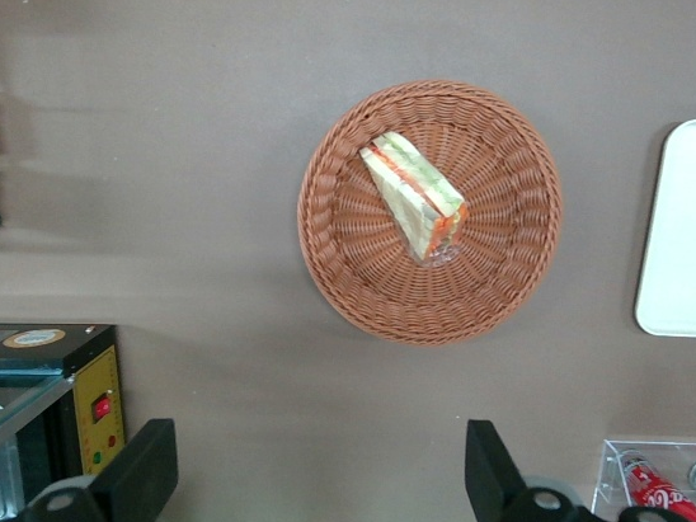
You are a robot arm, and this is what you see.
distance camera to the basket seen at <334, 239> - 59.1 cm
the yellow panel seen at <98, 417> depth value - 58.2 cm
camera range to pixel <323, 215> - 57.2 cm
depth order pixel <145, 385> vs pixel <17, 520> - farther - pixel <145, 385>
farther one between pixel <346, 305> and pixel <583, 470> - pixel <583, 470>
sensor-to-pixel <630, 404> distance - 64.1 cm
